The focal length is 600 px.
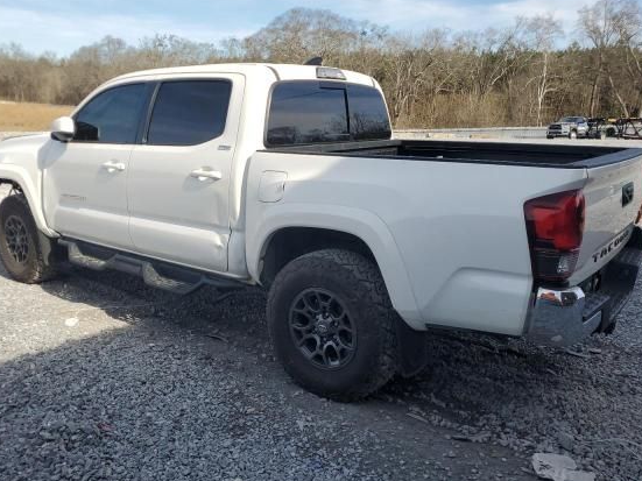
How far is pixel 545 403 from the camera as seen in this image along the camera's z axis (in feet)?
12.1

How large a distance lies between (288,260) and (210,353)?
96cm

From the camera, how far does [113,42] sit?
72.4 meters

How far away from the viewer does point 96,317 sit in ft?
16.5

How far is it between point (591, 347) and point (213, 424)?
289 cm

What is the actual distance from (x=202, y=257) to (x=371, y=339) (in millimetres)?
1447

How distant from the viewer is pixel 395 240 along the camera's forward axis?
3198 mm

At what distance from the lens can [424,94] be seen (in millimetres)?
48358

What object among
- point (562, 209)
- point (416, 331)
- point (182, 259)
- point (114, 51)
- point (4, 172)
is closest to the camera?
point (562, 209)

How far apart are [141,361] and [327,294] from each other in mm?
1511

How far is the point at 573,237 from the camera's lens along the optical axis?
2822mm

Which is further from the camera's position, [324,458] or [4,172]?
[4,172]

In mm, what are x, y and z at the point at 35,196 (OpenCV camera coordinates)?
(-2628, -408, 5487)

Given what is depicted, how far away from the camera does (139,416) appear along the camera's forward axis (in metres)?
3.37

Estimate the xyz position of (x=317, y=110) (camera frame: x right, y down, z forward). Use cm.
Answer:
(-3, -97, 452)

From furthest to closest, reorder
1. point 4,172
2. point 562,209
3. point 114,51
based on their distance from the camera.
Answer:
point 114,51 → point 4,172 → point 562,209

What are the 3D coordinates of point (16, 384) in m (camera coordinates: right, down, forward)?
(-1.89, 0.90, 3.68)

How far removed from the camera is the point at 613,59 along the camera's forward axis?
190ft

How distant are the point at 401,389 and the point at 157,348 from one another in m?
1.77

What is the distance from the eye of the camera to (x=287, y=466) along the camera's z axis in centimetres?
296

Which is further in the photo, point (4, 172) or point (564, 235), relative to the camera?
point (4, 172)

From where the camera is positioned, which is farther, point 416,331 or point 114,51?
point 114,51

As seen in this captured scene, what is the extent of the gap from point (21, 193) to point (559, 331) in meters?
5.10
